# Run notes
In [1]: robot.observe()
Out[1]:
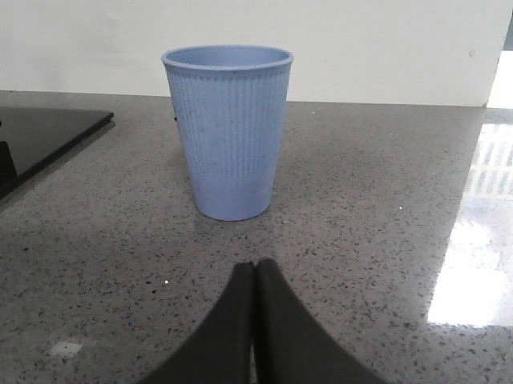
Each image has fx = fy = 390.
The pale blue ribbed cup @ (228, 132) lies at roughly 23.3 cm from the camera.
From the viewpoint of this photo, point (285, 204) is 29.9 cm away.
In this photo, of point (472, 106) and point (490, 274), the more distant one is point (472, 106).
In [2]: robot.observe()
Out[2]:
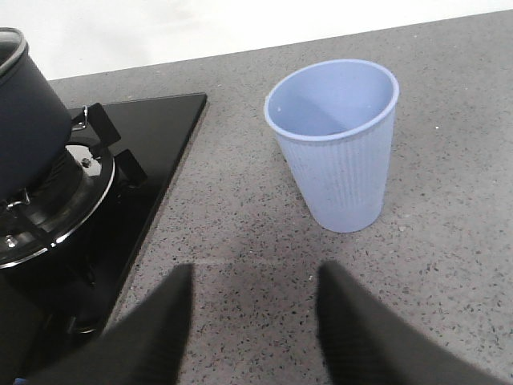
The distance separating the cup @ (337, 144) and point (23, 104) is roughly 26.7 cm.
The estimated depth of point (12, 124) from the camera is 32.1 cm.
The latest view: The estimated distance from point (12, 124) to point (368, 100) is 28.0 cm.
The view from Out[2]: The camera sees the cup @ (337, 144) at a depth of 21.9 cm.
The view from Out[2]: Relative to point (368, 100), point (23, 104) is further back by 6.2 cm.
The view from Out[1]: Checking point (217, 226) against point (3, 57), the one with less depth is point (217, 226).
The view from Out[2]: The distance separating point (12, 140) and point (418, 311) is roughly 33.1 cm.
